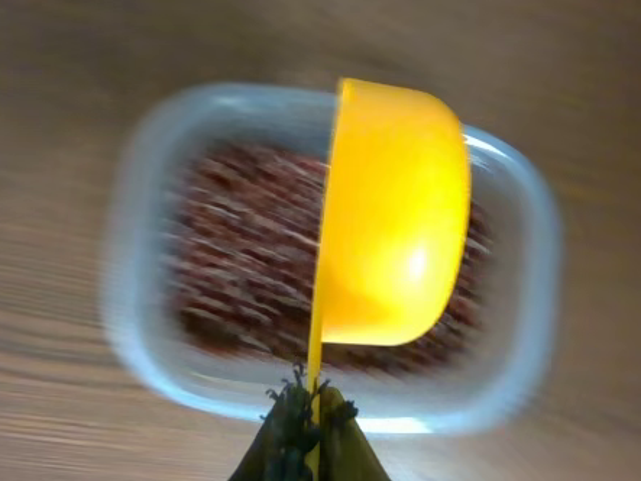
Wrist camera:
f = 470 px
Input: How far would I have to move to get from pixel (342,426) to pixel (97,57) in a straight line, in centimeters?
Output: 23
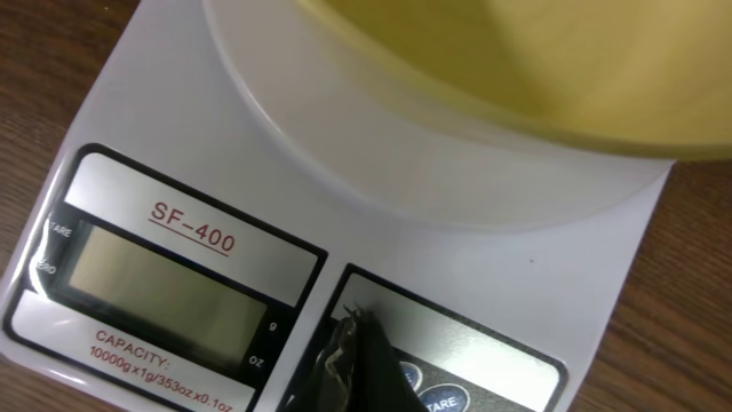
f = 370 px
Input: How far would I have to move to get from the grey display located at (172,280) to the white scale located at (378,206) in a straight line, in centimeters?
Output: 6
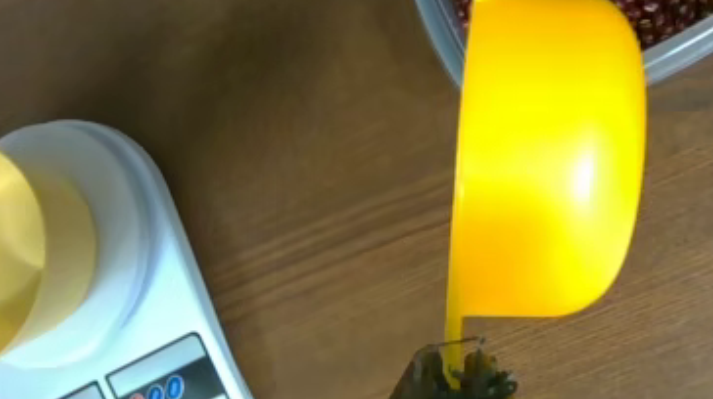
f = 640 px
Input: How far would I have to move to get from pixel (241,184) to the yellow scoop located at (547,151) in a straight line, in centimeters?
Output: 33
